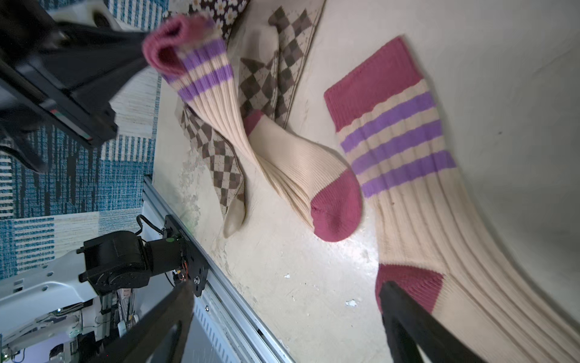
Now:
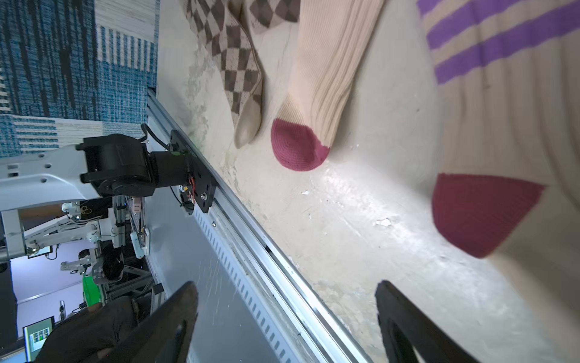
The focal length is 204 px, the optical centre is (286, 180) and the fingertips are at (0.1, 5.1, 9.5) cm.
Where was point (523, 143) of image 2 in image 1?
[422, 243]
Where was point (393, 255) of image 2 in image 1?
[364, 333]
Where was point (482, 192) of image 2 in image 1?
[406, 282]
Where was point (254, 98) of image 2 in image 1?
[238, 197]
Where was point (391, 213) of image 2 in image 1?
[355, 294]
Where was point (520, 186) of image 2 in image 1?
[429, 275]
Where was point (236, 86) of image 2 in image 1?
[223, 183]
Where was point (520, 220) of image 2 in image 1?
[434, 303]
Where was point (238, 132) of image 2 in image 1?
[226, 225]
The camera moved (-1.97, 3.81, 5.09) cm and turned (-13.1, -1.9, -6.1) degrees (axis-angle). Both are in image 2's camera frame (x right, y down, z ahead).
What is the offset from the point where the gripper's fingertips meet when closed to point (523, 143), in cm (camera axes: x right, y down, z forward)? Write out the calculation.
Same point in image 1: (422, 243)
Lens distortion: small
Corrected for the turn = (422, 243) rotated by (13.1, 1.9, 6.1) degrees = (420, 209)
Shift in x = 420 - 523 = -103 px
Pixels from centre = 420 - 286 = 134 px
Depth = (focal length · move right - pixels from centre · move ahead) / shift = (204 · (-1.97) - 134 · 5.09) / (-103) = (-401.88 - 682.06) / (-103) = -1083.94 / (-103) = 10.5 cm
Right of the camera = (x - centre x) · depth / focal length = (523 - 286) · 10.5 / 204 = 12.2 cm
Down from the camera = (y - centre y) · depth / focal length = (143 - 180) · 10.5 / 204 = -1.9 cm
Offset = (right, down, depth) - fingertips = (12.2, -1.9, 10.5) - (0.1, 5.1, 9.5) = (12.1, -7.0, 1.0) cm
Would closing now pinch that exact spot? no
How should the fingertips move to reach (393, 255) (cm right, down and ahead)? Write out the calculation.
Same point in image 1: (364, 333)
Lens distortion: small
Corrected for the turn = (364, 333) rotated by (13.1, 1.9, 6.1) degrees = (349, 278)
Shift in x = 349 - 393 = -44 px
Pixels from centre = 349 - 286 = 63 px
Depth = (focal length · move right - pixels from centre · move ahead) / shift = (204 · (-1.97) - 63 · 5.09) / (-44) = (-401.88 - 320.67) / (-44) = -722.55 / (-44) = 16.4 cm
Right of the camera ≈ 8.7 cm
Down from the camera ≈ 5.6 cm
Offset = (right, down, depth) - fingertips = (8.7, 5.6, 16.4) - (0.1, 5.1, 9.5) = (8.6, 0.5, 6.9) cm
Would closing now pinch that exact spot? no
